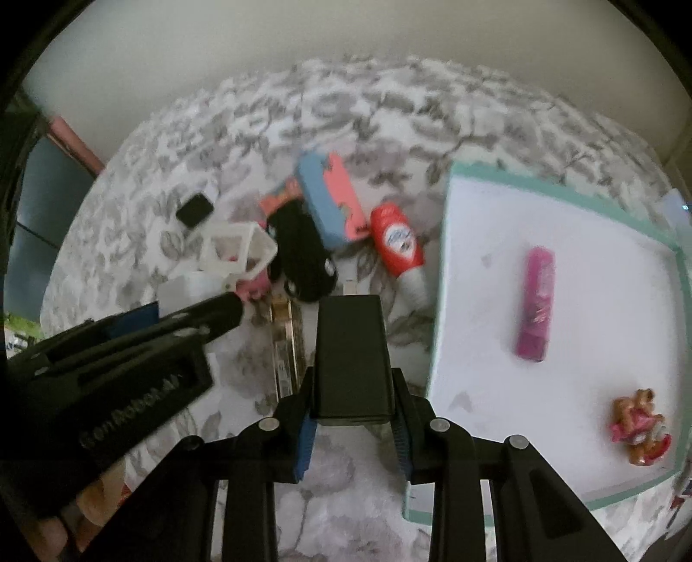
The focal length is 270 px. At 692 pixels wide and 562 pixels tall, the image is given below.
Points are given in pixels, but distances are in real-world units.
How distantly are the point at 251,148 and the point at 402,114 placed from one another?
0.173 meters

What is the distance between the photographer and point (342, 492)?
141 mm

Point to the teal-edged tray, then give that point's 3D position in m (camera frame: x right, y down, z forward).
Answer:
(441, 276), at (0.051, -0.016, 0.144)

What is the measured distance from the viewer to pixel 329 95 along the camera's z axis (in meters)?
0.260

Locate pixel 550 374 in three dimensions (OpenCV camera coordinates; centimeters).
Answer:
(13.1, 4.6, 13.4)

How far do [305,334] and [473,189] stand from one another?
0.166 meters

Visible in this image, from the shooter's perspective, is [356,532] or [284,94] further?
[284,94]

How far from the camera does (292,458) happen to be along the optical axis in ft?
0.216

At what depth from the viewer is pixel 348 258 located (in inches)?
7.42

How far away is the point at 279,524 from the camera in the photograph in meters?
0.137

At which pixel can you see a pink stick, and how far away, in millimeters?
(536, 302), 141 millimeters

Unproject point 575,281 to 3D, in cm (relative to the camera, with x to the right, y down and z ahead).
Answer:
(16.9, -1.7, 14.7)

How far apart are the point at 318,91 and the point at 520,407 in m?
0.406

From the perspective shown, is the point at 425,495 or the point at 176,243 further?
the point at 176,243

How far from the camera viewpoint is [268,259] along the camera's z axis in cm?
16.5

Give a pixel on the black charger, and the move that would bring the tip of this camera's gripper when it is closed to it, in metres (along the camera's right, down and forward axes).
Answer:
[353,355], offset (0.000, -0.018, -0.035)

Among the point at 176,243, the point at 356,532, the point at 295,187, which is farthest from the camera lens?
the point at 176,243

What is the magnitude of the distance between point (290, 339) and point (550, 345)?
17.1cm

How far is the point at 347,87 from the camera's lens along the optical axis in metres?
0.265

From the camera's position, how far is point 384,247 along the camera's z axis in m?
0.167
